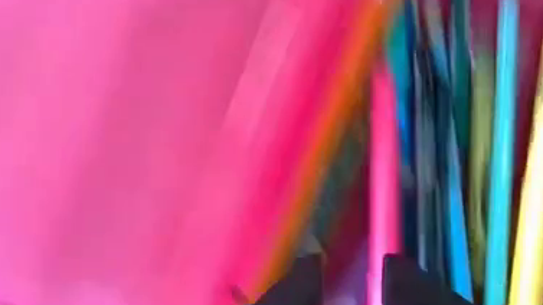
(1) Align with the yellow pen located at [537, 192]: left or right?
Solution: Right, judging by the image.
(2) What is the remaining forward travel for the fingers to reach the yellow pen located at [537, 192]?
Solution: 5.4 cm more.
